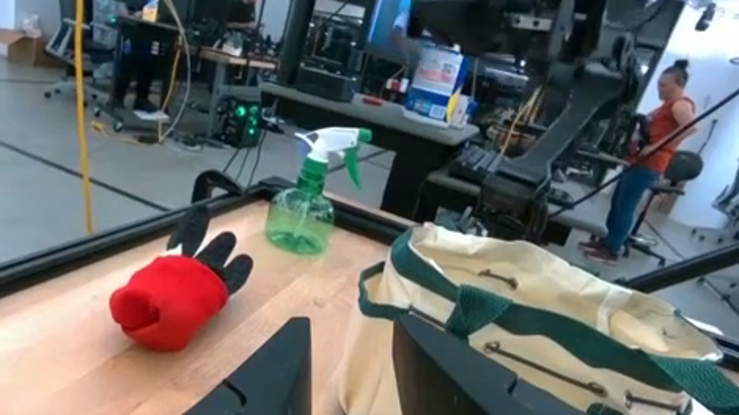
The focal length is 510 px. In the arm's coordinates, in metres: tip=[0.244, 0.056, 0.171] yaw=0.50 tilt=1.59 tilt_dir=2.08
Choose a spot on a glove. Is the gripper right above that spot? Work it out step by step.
Glove: pixel (176, 293)
Spot straight below the gripper: below the image
Error right in the image ≈ -0.074 m
Error up in the image ≈ 0.250 m
Image right, in the arm's axes = (cos(yaw), sin(yaw)) = (cos(0.50), sin(0.50)) = (0.878, 0.479)
Image up, in the arm's axes = (-sin(yaw), cos(yaw)) = (-0.479, 0.878)
Move = error right * image right + error up * image up = -0.074 * (0.878, 0.479) + 0.250 * (-0.479, 0.878) = (-0.185, 0.184) m
Goal = tip + move = (0.244, 0.056) + (-0.185, 0.184) = (0.059, 0.240) m
Distance to move = sqrt((-0.185)^2 + 0.184^2) = 0.261 m
Lined up (within 0.02 m)? 0.261 >= 0.02, so no
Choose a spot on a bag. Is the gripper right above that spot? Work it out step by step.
Bag: pixel (585, 335)
Spot straight below the gripper: below the image
Error right in the image ≈ 0.143 m
Error up in the image ≈ 0.124 m
Image right, in the arm's axes = (cos(yaw), sin(yaw)) = (cos(0.50), sin(0.50)) = (0.878, 0.479)
Image up, in the arm's axes = (-sin(yaw), cos(yaw)) = (-0.479, 0.878)
Move = error right * image right + error up * image up = 0.143 * (0.878, 0.479) + 0.124 * (-0.479, 0.878) = (0.066, 0.177) m
Goal = tip + move = (0.244, 0.056) + (0.066, 0.177) = (0.310, 0.233) m
Distance to move = sqrt(0.066^2 + 0.177^2) = 0.189 m
Lined up (within 0.02 m)? 0.189 >= 0.02, so no
